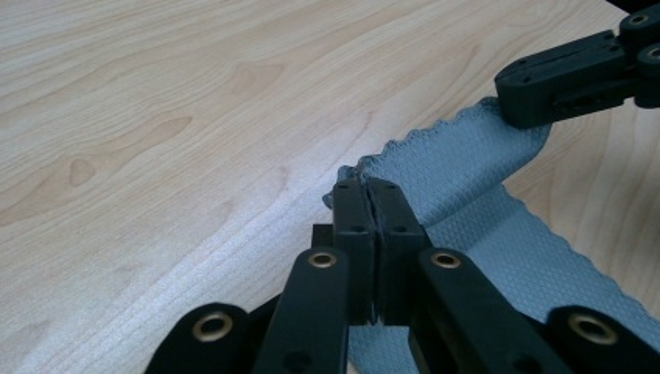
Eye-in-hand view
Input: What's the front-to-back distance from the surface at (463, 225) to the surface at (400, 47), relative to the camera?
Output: 3.2in.
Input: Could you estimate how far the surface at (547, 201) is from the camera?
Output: 7.4in.
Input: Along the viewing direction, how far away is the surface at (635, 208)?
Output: 7.6in.
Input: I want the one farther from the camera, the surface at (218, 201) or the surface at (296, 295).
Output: The surface at (218, 201).
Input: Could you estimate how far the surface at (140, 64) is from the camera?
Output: 7.9in.
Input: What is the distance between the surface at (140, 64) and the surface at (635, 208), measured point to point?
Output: 11.9in.
